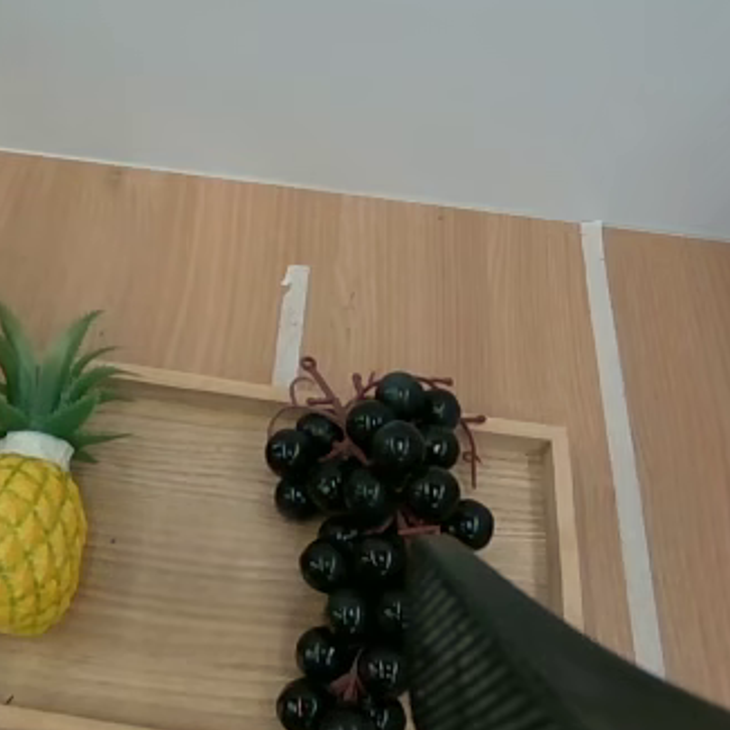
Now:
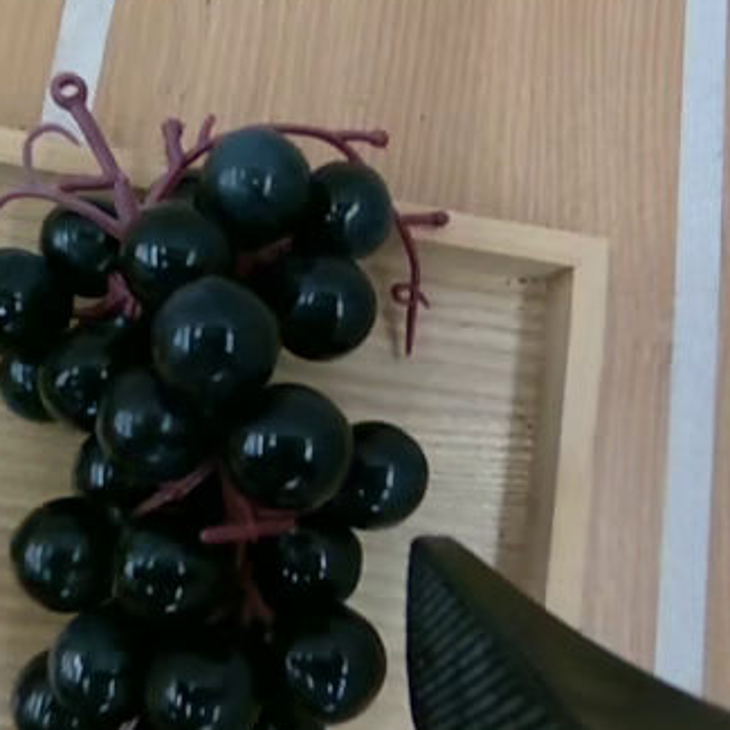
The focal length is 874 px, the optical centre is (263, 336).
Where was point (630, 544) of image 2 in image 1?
[609, 592]
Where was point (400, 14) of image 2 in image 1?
[446, 334]
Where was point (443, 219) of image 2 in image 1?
[482, 419]
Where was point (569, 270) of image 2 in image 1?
[549, 443]
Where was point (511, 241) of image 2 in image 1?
[518, 430]
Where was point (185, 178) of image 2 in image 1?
[364, 398]
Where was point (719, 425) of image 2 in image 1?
[648, 529]
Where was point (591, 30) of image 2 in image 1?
[545, 337]
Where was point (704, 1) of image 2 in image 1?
[601, 322]
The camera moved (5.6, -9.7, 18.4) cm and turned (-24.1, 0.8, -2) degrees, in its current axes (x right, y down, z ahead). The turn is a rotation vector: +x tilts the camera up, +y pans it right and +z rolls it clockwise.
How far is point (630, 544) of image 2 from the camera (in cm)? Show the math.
In image 1: (609, 592)
Lens distortion: small
With the camera's turn undone = (609, 592) rotated by (24.1, -0.8, 2) degrees = (581, 228)
Parallax in y = 228 - 544 = -316 px
Pixels from centre = 228 - 336 = -108 px
Depth = (focal length * move down - pixels from centre * move ahead) / parallax = (874 * (-9.7) - (-108) * 18.4) / (-316) = (-8477.8 - (-1987.2)) / (-316) = -6490.6 / (-316) = 20.5 cm
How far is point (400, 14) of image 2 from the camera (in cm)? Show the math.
In image 1: (446, 334)
Lens distortion: small
With the camera's turn undone = (446, 334) rotated by (24.1, -0.8, 2) degrees = (457, -49)
Parallax in y = -49 - 14 = -63 px
Pixels from centre = -49 - 336 = -385 px
Depth = (focal length * move down - pixels from centre * move ahead) / parallax = (874 * (-9.7) - (-385) * 18.4) / (-63) = (-8477.8 - (-7084)) / (-63) = -1393.8 / (-63) = 22.1 cm
